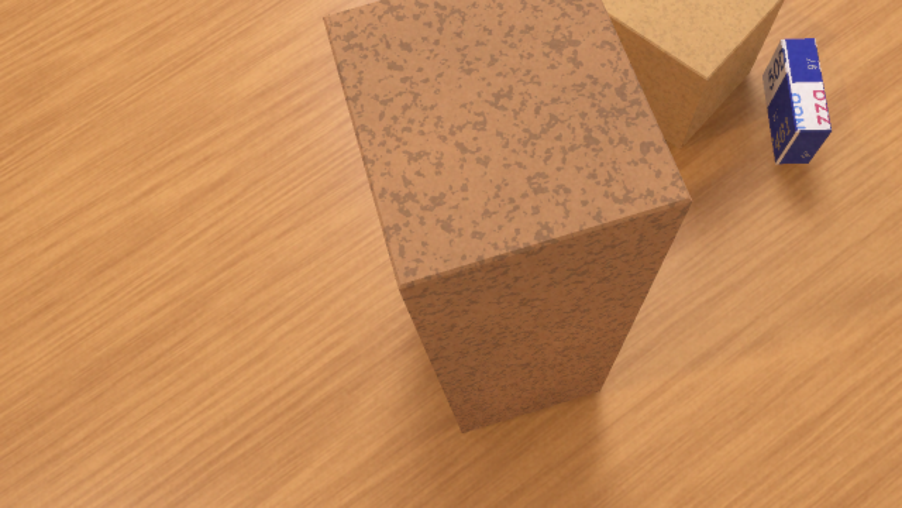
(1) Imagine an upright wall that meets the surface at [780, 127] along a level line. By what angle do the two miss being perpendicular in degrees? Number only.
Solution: 90
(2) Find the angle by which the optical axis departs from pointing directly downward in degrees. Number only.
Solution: 22
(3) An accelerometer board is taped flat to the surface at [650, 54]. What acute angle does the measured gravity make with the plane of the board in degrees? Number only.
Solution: 0
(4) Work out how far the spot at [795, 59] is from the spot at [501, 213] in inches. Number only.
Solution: 11.5
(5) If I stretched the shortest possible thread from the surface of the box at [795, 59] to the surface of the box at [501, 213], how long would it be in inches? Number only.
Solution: 5.2
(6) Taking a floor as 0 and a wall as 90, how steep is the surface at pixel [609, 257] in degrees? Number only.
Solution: 90
